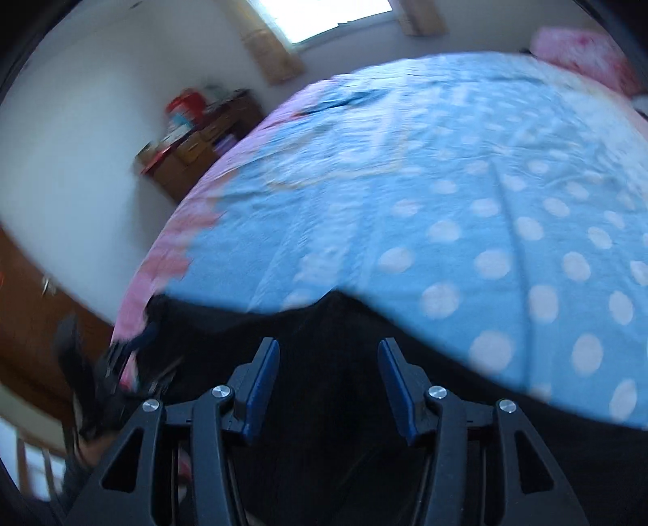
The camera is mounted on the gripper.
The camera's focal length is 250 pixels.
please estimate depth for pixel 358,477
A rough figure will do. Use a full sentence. The image puts pixel 358,477 at a depth of 13 centimeters.
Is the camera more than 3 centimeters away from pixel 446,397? yes
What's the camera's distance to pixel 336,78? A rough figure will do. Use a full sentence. From the viewpoint of this photo, pixel 336,78 is 97 centimeters away.
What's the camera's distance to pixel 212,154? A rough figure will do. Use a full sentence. Pixel 212,154 has a depth from the camera of 165 centimeters.
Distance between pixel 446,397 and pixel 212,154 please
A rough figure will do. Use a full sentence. In the real scene, pixel 446,397 and pixel 212,154 are separated by 211 centimeters, point to point.
